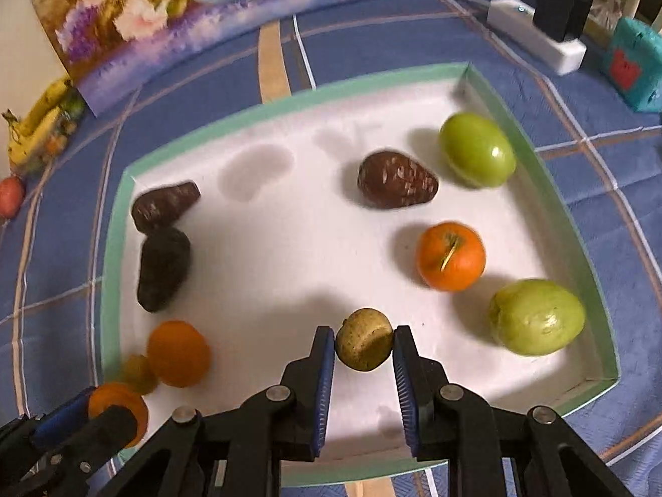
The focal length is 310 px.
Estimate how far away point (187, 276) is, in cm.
18.6
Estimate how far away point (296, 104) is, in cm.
20.0
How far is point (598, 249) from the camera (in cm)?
15.8
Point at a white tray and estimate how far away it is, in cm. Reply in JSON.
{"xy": [495, 233], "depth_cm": 17.0}
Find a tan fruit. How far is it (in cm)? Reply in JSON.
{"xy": [363, 338], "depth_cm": 11.3}
